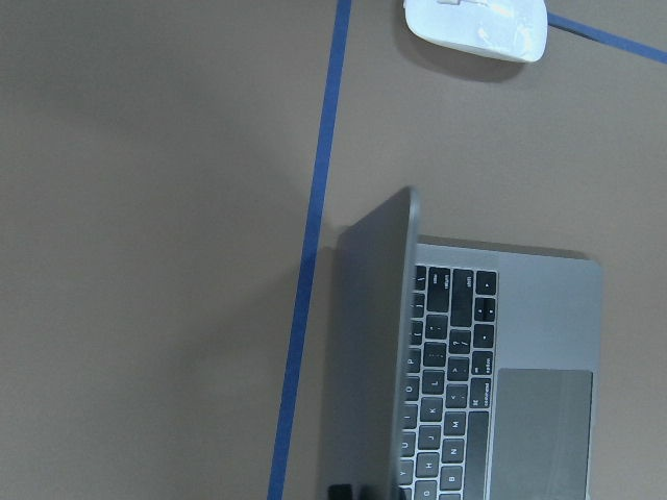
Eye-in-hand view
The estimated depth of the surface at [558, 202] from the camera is 37 centimeters.
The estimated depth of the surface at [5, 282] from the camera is 28 centimeters.
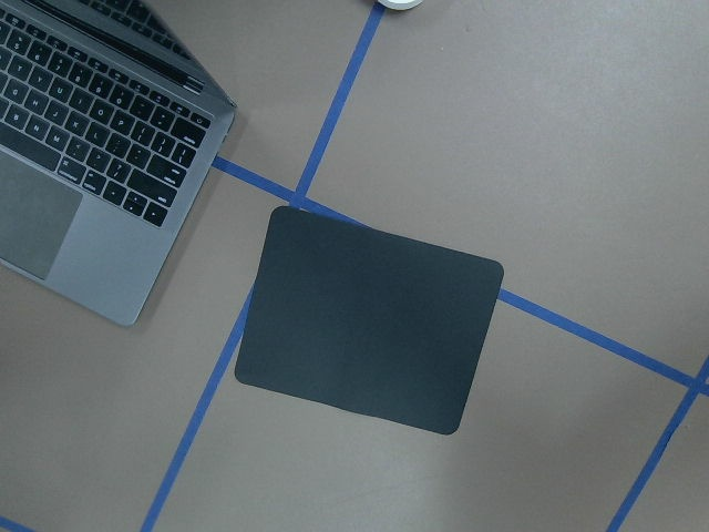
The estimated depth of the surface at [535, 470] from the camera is 47 centimeters.
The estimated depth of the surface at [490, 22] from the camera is 42 centimeters.
